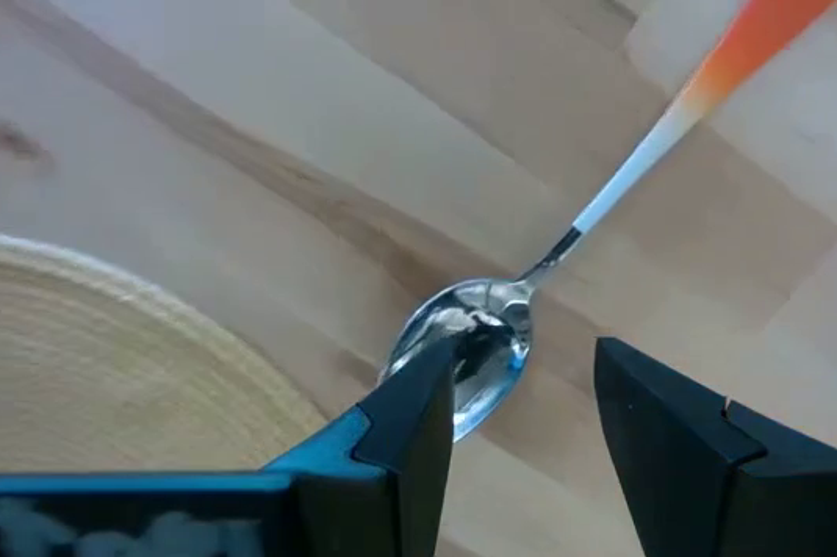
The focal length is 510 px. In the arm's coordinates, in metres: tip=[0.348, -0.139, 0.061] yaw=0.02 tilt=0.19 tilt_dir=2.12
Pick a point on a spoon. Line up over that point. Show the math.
Spoon: at (476, 344)
Where the gripper would land: (535, 296)
Gap right in the image ~ -0.018 m
Gap up in the image ~ -0.015 m
Image right, in the arm's axes = (cos(yaw), sin(yaw)) = (cos(0.02), sin(0.02)) = (1.000, 0.020)
Image up, in the arm's axes = (-sin(yaw), cos(yaw)) = (-0.020, 1.000)
Move = gap right * image right + gap up * image up = -0.018 * (1.000, 0.020) + (-0.015) * (-0.020, 1.000) = (-0.018, -0.015) m
Target = tip + move = (0.348, -0.139) + (-0.018, -0.015) = (0.330, -0.154) m
Length of the move = sqrt((-0.018)**2 + (-0.015)**2) = 0.023 m
Lined up already (within 0.02 m)? 0.023 >= 0.02, so no
